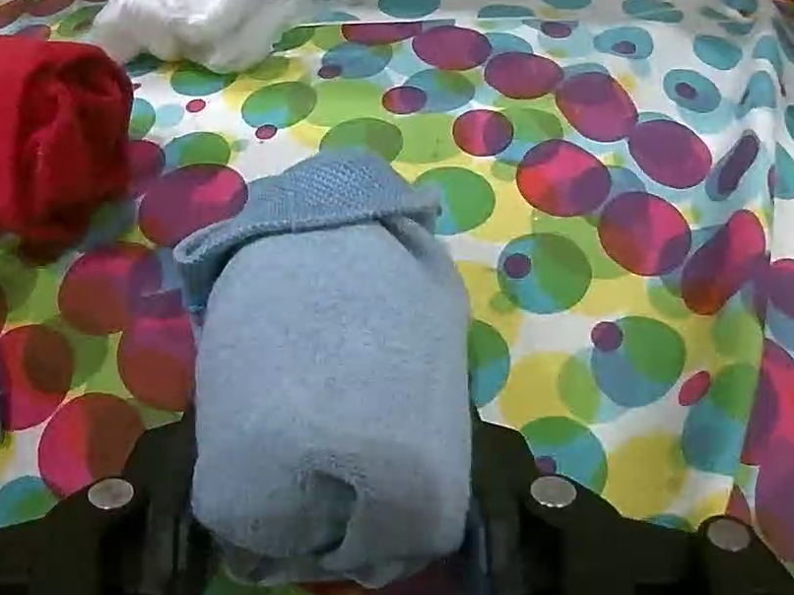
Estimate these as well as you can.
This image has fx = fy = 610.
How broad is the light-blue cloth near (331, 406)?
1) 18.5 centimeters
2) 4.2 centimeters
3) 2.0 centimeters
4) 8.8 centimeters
2) 4.2 centimeters

